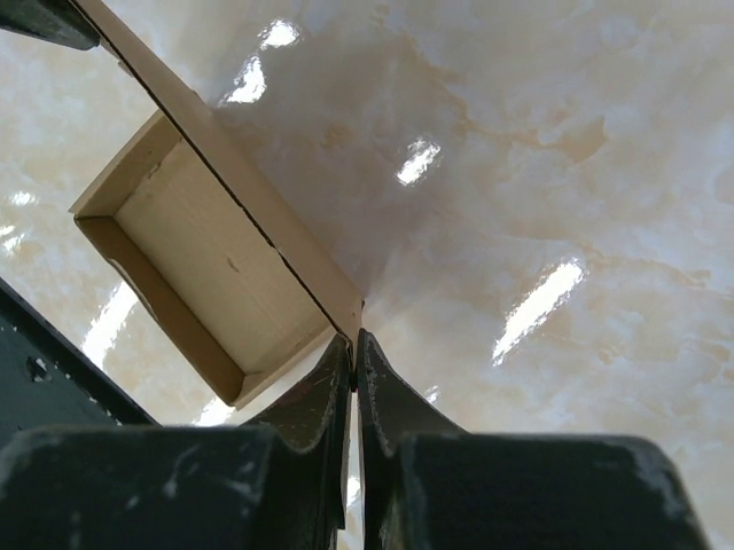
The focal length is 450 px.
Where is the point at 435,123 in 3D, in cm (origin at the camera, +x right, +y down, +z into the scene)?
(3.2, -7.2, 20.7)

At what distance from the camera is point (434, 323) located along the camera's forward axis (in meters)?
0.227

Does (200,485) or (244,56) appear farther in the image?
(244,56)

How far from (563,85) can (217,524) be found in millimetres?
212

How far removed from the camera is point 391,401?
8.8cm

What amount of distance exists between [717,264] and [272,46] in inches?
8.89

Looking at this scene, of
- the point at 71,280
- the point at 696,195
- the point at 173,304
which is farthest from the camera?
the point at 71,280

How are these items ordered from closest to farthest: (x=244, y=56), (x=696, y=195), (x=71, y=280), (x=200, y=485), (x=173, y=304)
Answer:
(x=200, y=485) < (x=696, y=195) < (x=244, y=56) < (x=173, y=304) < (x=71, y=280)

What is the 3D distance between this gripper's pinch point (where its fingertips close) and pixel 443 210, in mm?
93

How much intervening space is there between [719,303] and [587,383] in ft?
0.216

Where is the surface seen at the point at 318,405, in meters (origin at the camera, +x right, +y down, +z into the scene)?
(-0.009, 0.024, 0.085)

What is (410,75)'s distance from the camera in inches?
8.07

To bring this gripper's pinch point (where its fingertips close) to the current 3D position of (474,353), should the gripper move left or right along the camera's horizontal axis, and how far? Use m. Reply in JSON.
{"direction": "right", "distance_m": 0.058}

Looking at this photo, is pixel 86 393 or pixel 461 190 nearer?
pixel 461 190

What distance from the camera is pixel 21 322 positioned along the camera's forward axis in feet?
0.959

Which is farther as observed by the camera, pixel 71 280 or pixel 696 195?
pixel 71 280

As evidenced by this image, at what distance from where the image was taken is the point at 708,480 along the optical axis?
0.212 meters

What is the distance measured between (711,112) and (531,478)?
0.701ft

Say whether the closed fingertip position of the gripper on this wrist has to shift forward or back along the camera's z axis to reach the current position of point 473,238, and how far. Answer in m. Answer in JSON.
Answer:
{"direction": "forward", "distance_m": 0.065}

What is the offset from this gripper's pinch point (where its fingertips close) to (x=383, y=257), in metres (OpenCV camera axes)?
(0.012, -0.031, 0.077)

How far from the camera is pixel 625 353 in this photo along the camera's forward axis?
20.9 centimetres

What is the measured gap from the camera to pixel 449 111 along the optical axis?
0.204 m

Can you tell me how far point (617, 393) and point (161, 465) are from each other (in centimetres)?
23.0

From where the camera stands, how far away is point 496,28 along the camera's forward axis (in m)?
0.193

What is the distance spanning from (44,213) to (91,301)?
0.060 metres

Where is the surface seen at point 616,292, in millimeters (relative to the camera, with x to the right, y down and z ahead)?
(114, 6, 204)

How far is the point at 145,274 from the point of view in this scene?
0.780 ft
